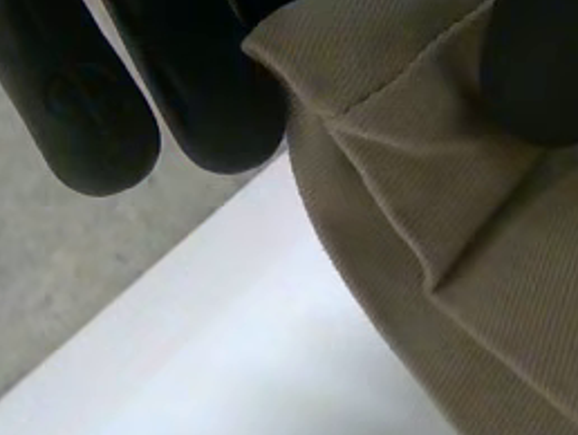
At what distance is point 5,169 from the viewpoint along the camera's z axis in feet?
1.507

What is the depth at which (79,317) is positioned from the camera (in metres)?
0.473

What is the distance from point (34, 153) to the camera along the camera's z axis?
0.465 meters

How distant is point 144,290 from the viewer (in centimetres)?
46.0
